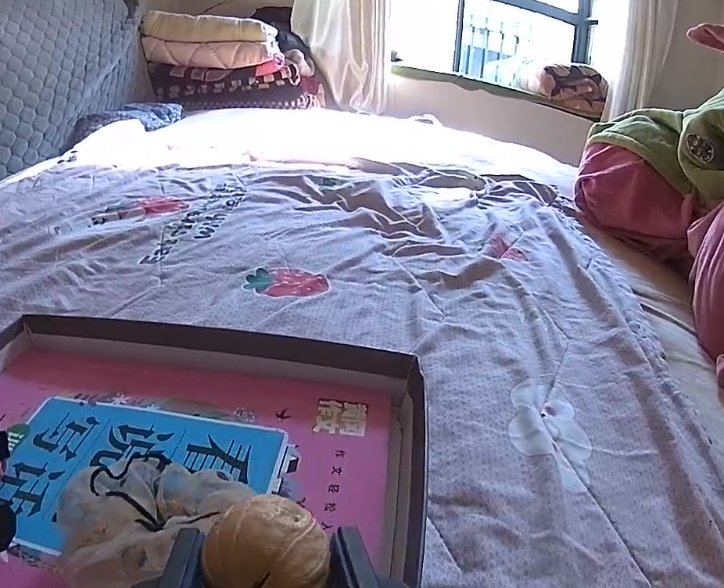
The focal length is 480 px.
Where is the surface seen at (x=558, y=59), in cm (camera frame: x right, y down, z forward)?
(148.3, -179.1, 304.1)

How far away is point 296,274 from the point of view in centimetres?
45.6

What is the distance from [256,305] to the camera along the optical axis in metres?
0.400

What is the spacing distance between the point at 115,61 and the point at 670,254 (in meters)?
1.587

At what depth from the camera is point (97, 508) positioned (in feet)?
0.482

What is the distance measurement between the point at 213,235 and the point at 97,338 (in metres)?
0.226

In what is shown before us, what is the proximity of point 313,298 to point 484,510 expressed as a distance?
24.5 cm

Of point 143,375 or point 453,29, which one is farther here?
point 453,29

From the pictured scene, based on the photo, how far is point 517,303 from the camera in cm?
45.7

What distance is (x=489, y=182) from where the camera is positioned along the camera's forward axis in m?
0.842

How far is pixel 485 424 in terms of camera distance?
0.294 m

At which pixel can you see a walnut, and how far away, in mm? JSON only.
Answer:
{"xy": [267, 561], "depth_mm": 86}

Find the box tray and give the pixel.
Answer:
[413,450]

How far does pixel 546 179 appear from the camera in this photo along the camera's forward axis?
1.018 m

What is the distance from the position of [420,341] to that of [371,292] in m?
0.086

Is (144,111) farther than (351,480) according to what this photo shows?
Yes

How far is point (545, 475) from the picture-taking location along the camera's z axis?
0.254 m

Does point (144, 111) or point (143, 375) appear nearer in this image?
point (143, 375)

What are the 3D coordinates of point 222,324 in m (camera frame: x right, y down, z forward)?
(-0.110, 0.022, 0.369)
